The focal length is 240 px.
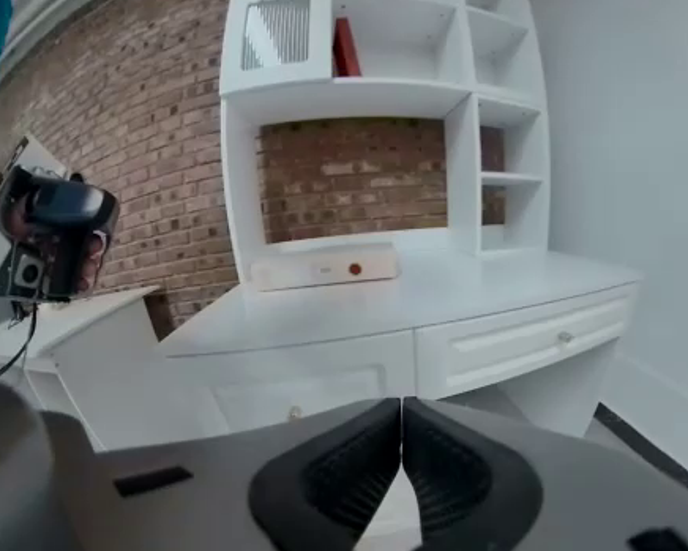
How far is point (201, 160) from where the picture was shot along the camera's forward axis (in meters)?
0.890

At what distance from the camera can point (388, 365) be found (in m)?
0.333

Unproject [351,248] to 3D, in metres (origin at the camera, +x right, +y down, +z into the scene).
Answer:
(0.017, -0.068, 0.606)

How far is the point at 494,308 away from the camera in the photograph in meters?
0.317

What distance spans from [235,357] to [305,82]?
65.0 centimetres

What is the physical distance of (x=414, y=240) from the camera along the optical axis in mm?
868

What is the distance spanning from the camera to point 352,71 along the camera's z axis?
578mm

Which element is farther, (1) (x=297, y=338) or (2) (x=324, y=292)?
(2) (x=324, y=292)

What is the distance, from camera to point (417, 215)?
3.062ft

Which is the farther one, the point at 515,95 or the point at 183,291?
the point at 183,291

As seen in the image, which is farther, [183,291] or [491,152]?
[183,291]

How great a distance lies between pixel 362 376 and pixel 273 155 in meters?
0.872

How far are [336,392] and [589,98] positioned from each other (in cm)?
133.2

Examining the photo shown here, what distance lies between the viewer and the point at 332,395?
1.146 feet

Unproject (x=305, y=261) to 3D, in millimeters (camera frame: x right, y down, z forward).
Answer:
(-84, -31, 528)

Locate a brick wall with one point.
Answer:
(128, 136)

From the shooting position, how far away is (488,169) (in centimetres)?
84.6

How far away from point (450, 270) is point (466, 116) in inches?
20.06
